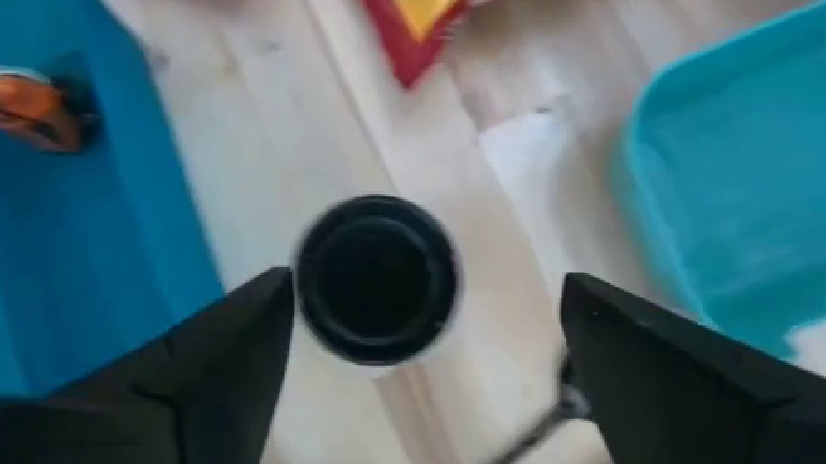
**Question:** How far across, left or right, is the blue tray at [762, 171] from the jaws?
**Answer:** 150 mm to the right, approximately.

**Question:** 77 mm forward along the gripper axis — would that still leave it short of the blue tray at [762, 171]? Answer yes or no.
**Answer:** Yes.

